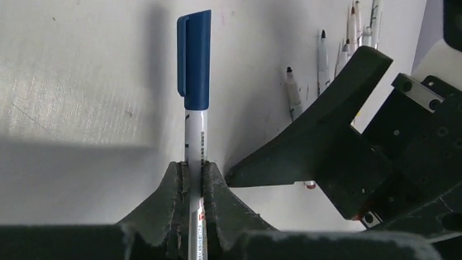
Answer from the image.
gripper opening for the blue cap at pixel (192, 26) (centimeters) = 1.3
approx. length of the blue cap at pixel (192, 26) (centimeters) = 3.8
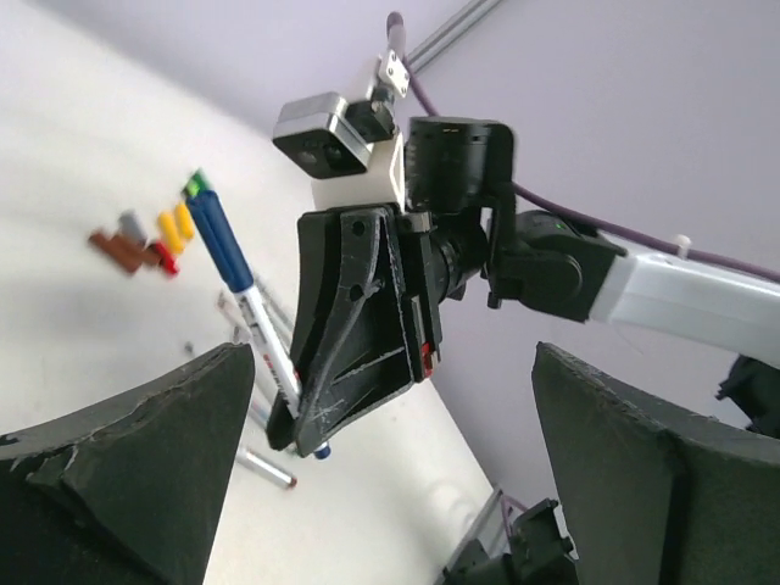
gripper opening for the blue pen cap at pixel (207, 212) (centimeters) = 1.2
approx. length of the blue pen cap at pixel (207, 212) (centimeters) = 4.1
